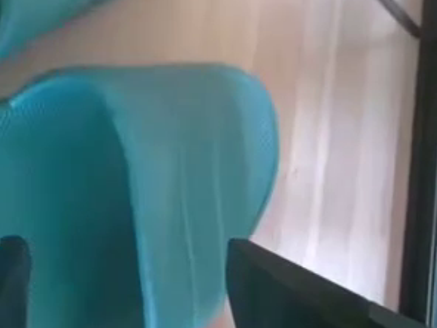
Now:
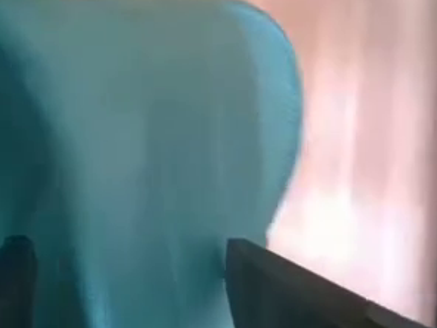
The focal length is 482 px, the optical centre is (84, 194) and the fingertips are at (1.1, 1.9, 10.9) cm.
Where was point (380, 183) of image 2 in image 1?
[346, 217]
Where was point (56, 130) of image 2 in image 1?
[127, 159]
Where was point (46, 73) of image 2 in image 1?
[121, 120]
